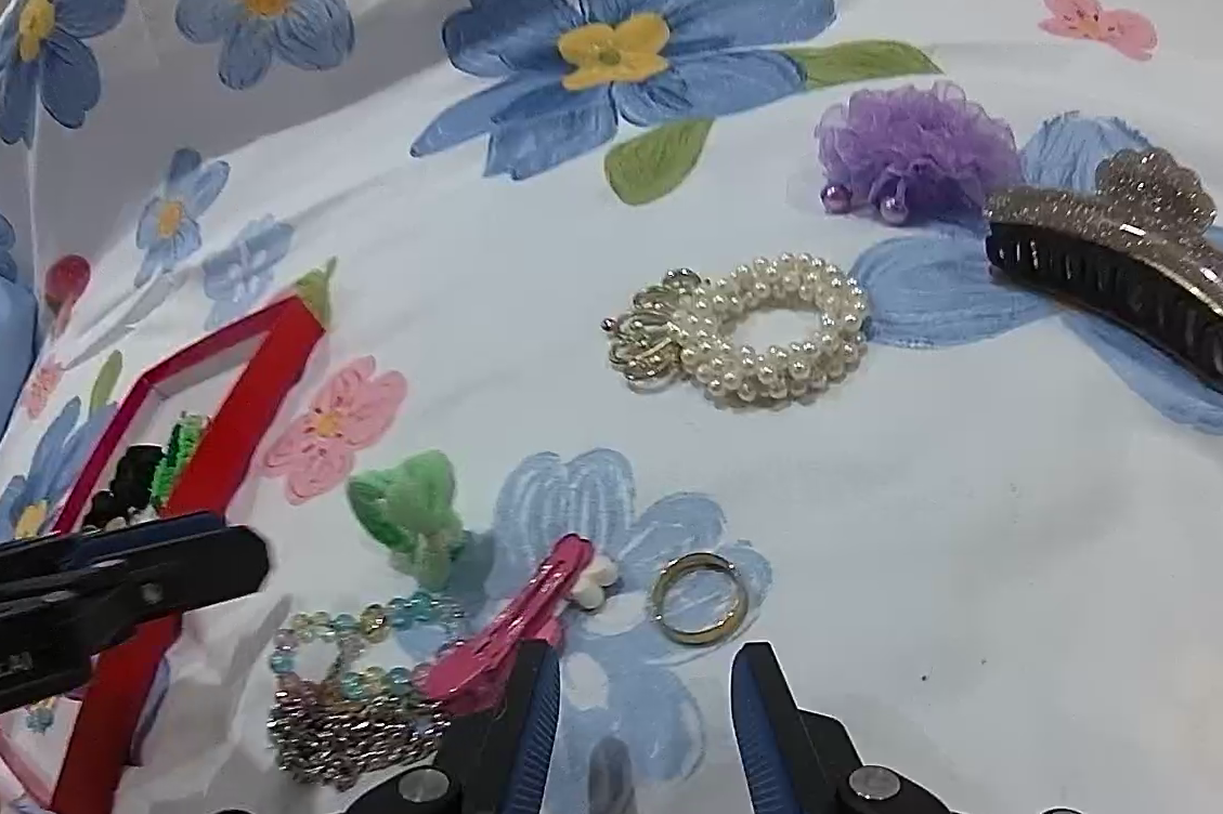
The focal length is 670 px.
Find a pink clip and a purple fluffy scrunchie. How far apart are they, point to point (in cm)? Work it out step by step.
Pink clip: pixel (466, 680), depth ≈ 16.1 cm
Purple fluffy scrunchie: pixel (911, 152), depth ≈ 20.1 cm
Offset across the image ≈ 21.9 cm
Depth offset = 20.1 - 16.1 = 4.0 cm
Total distance = √(offset across the image² + depth offset²) = √(21.9² + 4.0²) = 22.3 cm
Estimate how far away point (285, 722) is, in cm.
18.5
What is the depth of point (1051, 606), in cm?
12.6
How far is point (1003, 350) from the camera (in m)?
0.162
